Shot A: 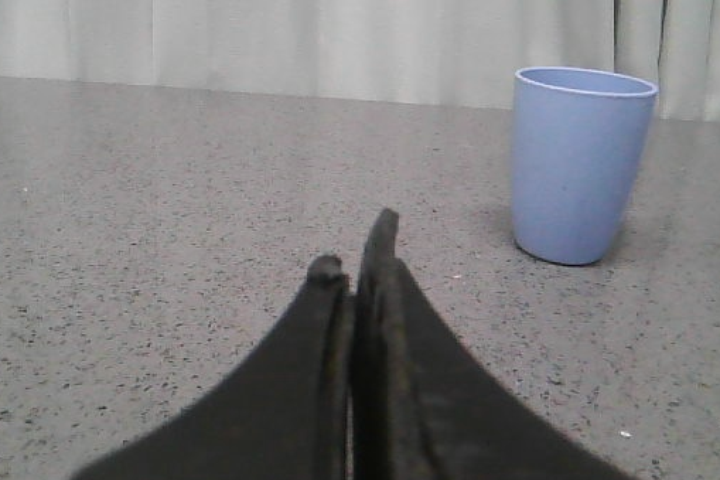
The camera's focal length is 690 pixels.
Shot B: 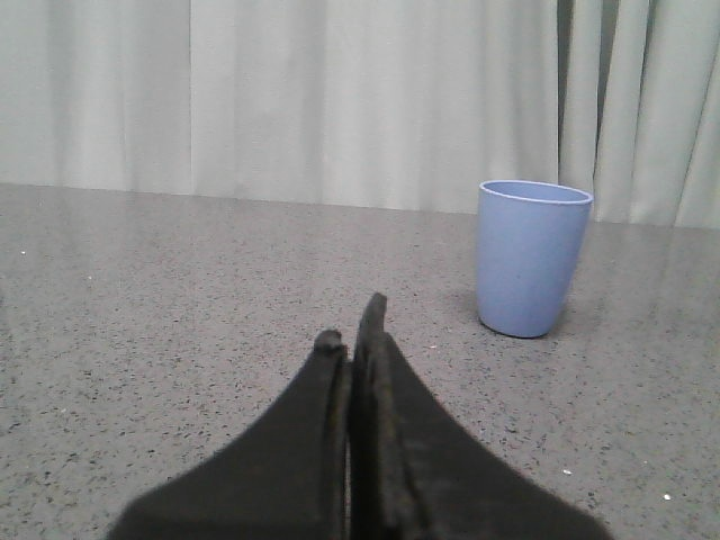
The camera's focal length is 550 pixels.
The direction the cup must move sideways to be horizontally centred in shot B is left.
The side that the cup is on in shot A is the right.
